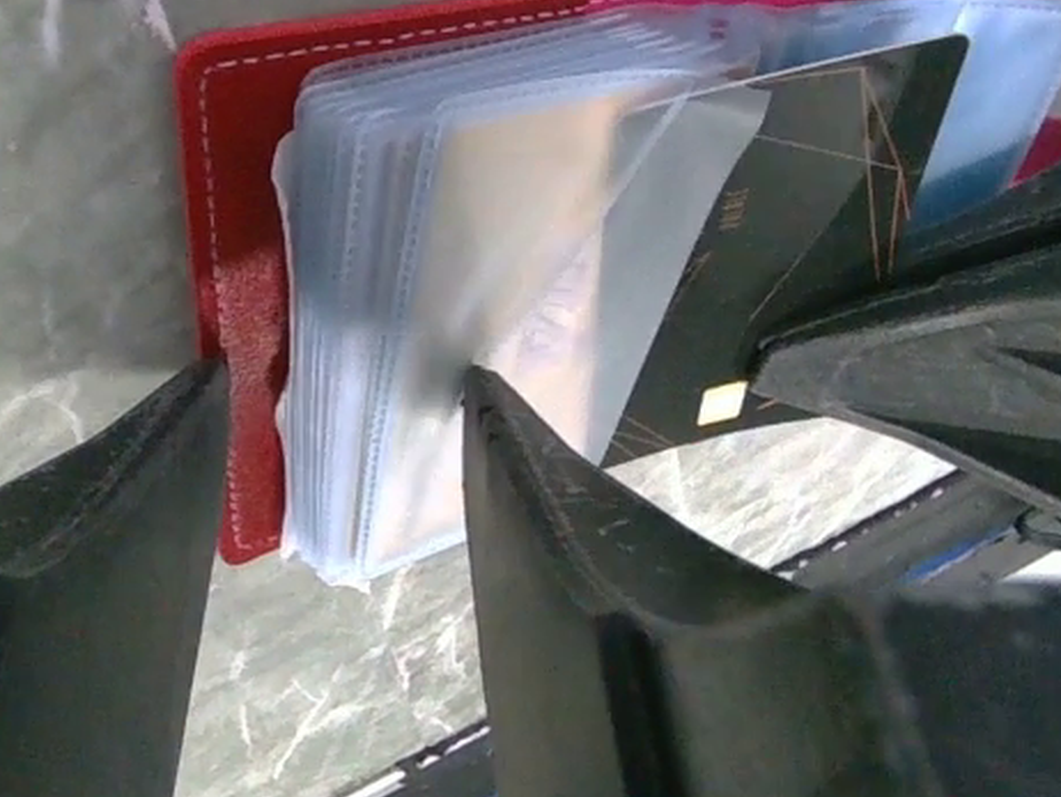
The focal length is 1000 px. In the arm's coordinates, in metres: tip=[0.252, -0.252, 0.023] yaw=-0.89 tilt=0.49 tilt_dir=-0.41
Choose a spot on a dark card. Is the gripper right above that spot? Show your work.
Dark card: at (811, 214)
Spot straight below the gripper: (345, 384)
Error right in the image ≈ 0.075 m
Error up in the image ≈ 0.018 m
Image right, in the arm's axes = (cos(yaw), sin(yaw)) = (cos(-0.89), sin(-0.89)) = (0.629, -0.777)
Image up, in the arm's axes = (-sin(yaw), cos(yaw)) = (0.777, 0.629)
Move = error right × image right + error up × image up = 0.075 × (0.629, -0.777) + 0.018 × (0.777, 0.629) = (0.061, -0.047) m
Goal = tip + move = (0.252, -0.252) + (0.061, -0.047) = (0.313, -0.299) m
Length of the move = √(0.061² + (-0.047)²) = 0.077 m
Lined up (within 0.02 m)? 0.077 ≥ 0.02, so no
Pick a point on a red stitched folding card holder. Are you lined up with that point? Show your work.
Red stitched folding card holder: at (242, 65)
Spot straight below the gripper: (345, 384)
Error right in the image ≈ -0.009 m
Error up in the image ≈ 0.050 m
Image right, in the arm's axes = (cos(yaw), sin(yaw)) = (cos(-0.89), sin(-0.89)) = (0.629, -0.777)
Image up, in the arm's axes = (-sin(yaw), cos(yaw)) = (0.777, 0.629)
Move = error right × image right + error up × image up = -0.009 × (0.629, -0.777) + 0.050 × (0.777, 0.629) = (0.033, 0.038) m
Goal = tip + move = (0.252, -0.252) + (0.033, 0.038) = (0.285, -0.214) m
Length of the move = √(0.033² + 0.038²) = 0.050 m
Lined up (within 0.02 m)? 0.050 ≥ 0.02, so no
